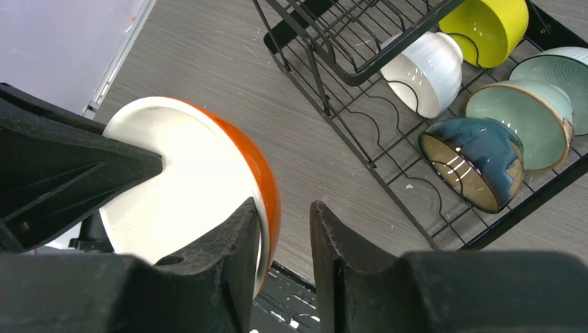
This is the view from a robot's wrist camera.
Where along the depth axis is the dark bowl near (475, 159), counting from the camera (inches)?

12 inches

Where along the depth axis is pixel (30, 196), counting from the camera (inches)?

5 inches

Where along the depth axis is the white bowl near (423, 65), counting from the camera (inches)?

13 inches

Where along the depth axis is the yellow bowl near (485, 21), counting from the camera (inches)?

14 inches

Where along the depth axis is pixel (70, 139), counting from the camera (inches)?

5 inches

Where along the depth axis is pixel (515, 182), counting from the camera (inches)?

12 inches

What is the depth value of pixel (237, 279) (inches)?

3 inches

